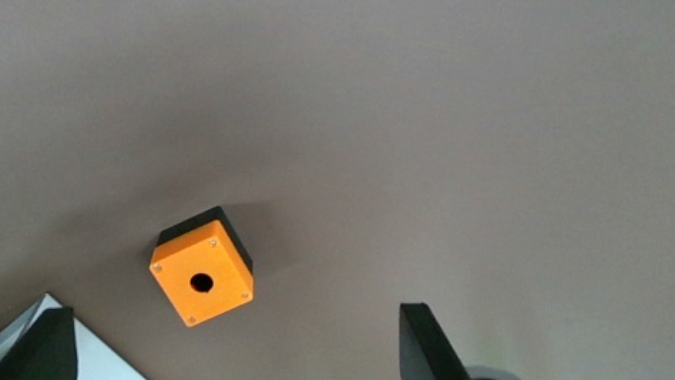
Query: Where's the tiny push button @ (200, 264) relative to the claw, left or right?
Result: left
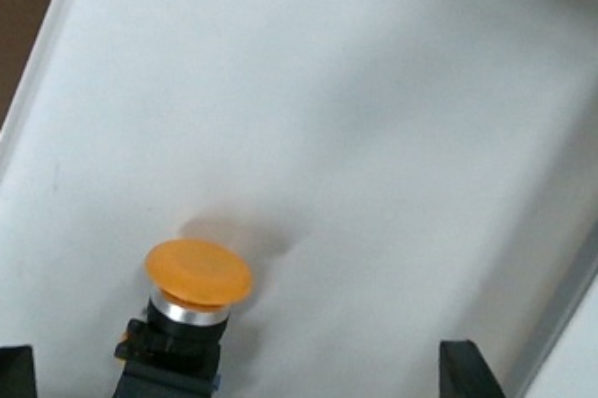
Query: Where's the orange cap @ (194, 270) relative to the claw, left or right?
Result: left
